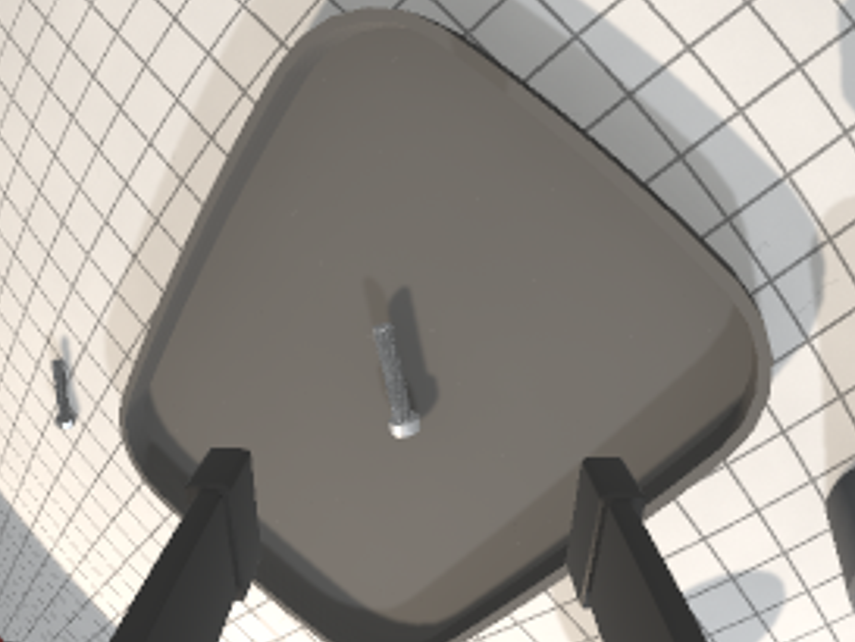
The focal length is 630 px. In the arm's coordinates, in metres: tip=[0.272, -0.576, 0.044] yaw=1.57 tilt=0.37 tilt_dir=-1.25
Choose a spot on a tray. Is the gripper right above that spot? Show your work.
Tray: pixel (477, 314)
Spot straight below the gripper: (502, 371)
Offset right in the picture ≈ -0.009 m
Offset up in the picture ≈ 0.016 m
Picture right, in the arm's axes = (cos(yaw), sin(yaw)) = (cos(1.57), sin(1.57)) = (0.001, 1.000)
Picture up, in the arm's axes = (-sin(yaw), cos(yaw)) = (-1.000, 0.001)
Move = offset right × picture right + offset up × picture up = -0.009 × (0.001, 1.000) + 0.016 × (-1.000, 0.001) = (-0.016, -0.009) m
Target = tip + move = (0.272, -0.576) + (-0.016, -0.009) = (0.256, -0.585) m
Length of the move = √((-0.016)² + (-0.009)²) = 0.018 m
Lined up (within 0.02 m)? 0.018 < 0.02, so yes
